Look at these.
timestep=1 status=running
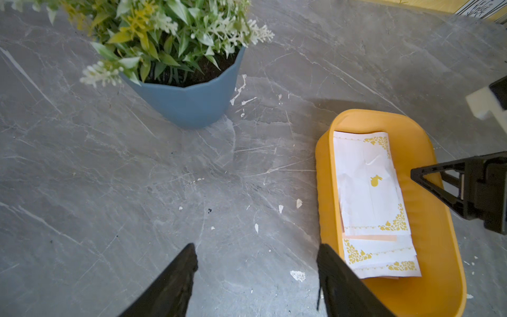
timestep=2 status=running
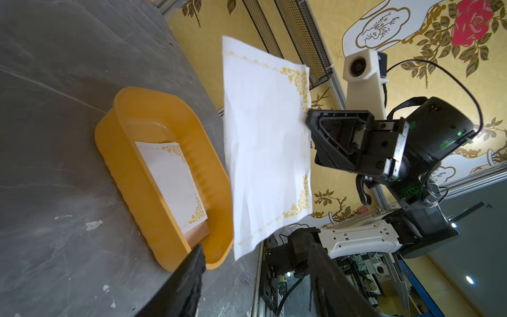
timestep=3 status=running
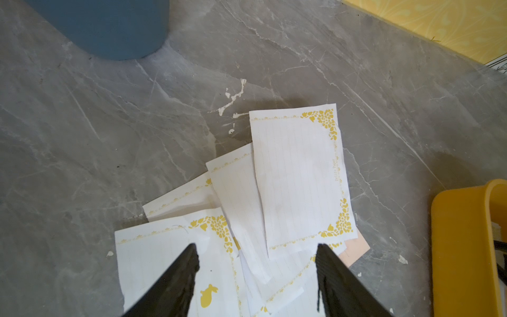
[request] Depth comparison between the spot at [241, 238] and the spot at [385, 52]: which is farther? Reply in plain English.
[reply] My answer is the spot at [385, 52].
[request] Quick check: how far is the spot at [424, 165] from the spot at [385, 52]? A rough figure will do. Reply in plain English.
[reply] The distance is about 200 mm.
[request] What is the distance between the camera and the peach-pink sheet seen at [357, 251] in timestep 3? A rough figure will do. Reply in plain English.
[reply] About 199 mm.
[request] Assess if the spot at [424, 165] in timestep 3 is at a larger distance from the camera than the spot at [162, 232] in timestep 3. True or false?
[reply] True
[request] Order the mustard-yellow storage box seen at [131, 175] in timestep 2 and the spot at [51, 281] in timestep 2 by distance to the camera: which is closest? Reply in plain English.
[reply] Going with the spot at [51, 281] in timestep 2.
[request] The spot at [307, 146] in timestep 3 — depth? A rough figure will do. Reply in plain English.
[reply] Roughly 198 mm from the viewpoint.
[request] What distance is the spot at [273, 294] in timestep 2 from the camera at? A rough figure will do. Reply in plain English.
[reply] 411 mm or so.
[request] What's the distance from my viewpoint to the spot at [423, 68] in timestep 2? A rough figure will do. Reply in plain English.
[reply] I'd estimate 578 mm.
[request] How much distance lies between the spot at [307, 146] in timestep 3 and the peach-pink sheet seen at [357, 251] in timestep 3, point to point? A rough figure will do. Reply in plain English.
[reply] They're about 124 mm apart.
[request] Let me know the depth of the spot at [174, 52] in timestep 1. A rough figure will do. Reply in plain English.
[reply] It's about 141 mm away.
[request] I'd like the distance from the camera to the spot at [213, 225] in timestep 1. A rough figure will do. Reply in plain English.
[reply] Depth: 235 mm.
